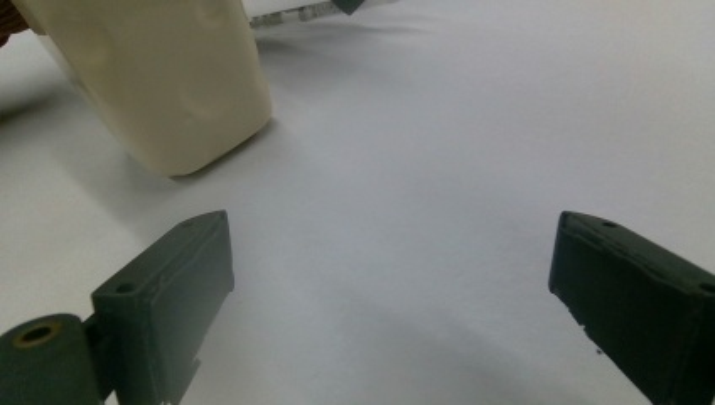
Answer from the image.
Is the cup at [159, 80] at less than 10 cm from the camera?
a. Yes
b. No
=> b
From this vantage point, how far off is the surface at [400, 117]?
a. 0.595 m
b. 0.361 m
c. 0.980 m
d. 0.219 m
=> d
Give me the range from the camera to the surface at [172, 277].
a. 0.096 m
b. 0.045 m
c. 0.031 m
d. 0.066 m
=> d
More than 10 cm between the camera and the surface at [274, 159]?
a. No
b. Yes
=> b
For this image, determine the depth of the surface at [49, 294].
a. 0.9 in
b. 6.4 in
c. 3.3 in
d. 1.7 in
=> b
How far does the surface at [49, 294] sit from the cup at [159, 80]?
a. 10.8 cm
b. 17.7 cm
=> a
